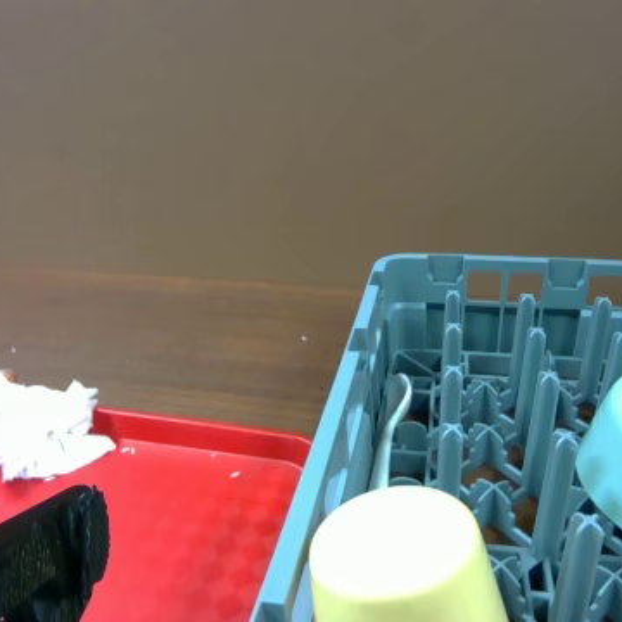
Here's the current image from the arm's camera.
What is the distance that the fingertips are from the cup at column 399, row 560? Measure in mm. 86mm
